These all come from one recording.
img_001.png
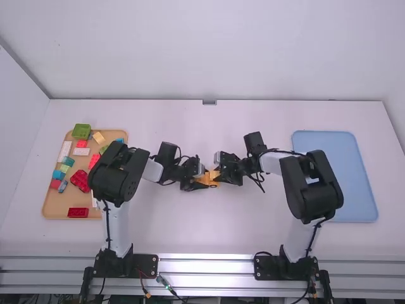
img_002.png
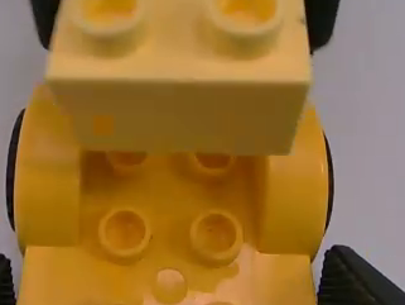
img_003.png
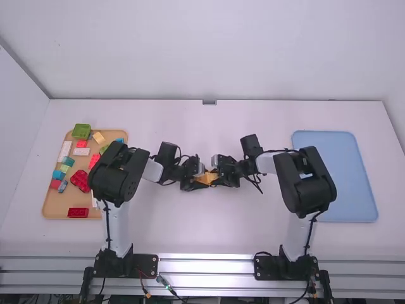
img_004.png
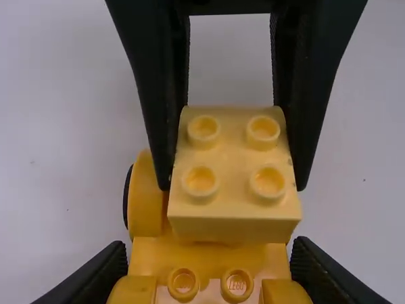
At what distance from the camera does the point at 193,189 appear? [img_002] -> Maybe 94 millimeters.
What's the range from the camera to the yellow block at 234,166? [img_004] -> Maybe 73 millimeters.
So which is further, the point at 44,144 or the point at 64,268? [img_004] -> The point at 44,144 is more distant.
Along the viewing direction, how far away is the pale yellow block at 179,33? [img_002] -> Estimated at 62 millimeters.
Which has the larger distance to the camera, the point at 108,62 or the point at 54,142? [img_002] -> The point at 54,142 is the farther one.
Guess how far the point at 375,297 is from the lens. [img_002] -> Approximately 76 millimeters.
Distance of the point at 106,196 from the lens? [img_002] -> Depth: 92 millimeters.
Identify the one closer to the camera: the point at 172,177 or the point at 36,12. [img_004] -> The point at 172,177.
